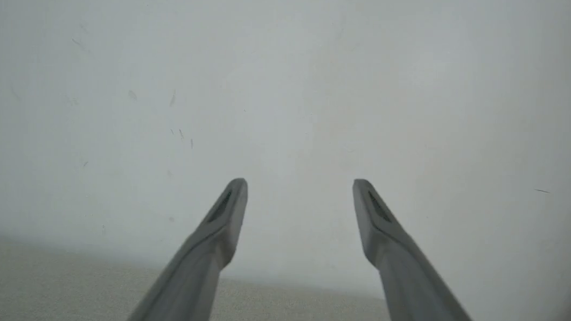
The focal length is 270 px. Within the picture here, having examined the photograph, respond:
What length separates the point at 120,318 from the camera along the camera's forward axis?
326 millimetres

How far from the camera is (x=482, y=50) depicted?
1.246 ft

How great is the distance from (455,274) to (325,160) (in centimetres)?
35.6

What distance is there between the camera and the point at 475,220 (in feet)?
1.534

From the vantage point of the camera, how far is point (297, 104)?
419 mm

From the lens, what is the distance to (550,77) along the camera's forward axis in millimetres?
383

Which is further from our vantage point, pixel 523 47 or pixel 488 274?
pixel 488 274

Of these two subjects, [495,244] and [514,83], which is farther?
[495,244]

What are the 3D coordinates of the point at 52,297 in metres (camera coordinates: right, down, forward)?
(-0.287, 0.169, 0.335)

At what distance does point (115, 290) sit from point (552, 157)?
72.2cm

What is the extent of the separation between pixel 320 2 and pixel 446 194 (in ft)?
1.251

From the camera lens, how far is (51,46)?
40.1 centimetres

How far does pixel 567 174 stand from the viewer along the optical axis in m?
0.430

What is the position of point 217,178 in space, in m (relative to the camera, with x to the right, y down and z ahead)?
(-0.117, 0.031, 0.472)

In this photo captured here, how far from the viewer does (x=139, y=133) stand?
44.9 centimetres

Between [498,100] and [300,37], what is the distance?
1.098 feet

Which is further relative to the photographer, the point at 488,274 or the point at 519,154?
the point at 488,274

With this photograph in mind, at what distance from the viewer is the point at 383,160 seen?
1.450ft

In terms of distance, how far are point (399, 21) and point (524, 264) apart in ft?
1.745

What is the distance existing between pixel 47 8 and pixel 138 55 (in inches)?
5.87

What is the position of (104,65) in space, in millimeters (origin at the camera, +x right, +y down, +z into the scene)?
(-275, -144, 410)
